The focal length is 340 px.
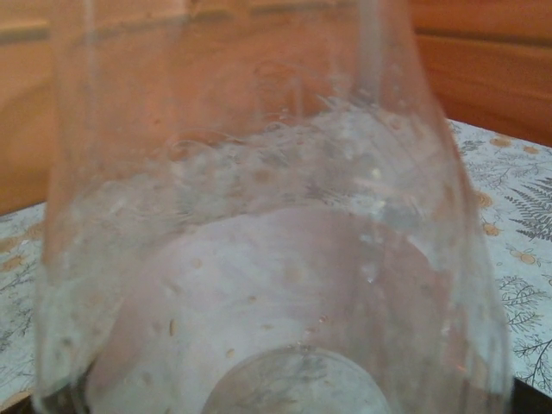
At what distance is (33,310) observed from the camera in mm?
278

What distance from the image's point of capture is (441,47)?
1.959 feet

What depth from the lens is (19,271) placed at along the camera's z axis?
1.044ft

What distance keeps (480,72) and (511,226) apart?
345 millimetres

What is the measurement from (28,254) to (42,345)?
12.8 cm

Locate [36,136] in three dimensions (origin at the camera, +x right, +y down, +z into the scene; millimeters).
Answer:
(-305, -89, 423)

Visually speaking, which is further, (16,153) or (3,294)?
(16,153)

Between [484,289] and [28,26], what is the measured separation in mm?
539

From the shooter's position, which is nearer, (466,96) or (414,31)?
(466,96)

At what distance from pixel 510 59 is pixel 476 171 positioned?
229mm

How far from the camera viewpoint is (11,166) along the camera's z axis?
0.420 meters

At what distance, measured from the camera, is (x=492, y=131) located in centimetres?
52.5

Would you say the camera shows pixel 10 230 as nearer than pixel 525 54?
Yes

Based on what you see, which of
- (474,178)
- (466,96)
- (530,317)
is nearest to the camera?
(530,317)

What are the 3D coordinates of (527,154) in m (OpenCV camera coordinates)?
(0.346, -0.071, 0.459)

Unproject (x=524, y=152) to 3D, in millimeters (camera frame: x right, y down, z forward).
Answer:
(346, -75, 464)

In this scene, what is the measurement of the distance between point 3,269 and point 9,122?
0.190 metres

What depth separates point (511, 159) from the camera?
0.448 m

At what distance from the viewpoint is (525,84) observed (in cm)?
51.1

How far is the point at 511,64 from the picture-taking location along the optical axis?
20.39 inches

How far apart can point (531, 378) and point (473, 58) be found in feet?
1.721

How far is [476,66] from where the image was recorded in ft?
1.835

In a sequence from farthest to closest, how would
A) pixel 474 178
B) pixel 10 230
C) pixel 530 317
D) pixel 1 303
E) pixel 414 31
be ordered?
pixel 414 31
pixel 474 178
pixel 10 230
pixel 1 303
pixel 530 317
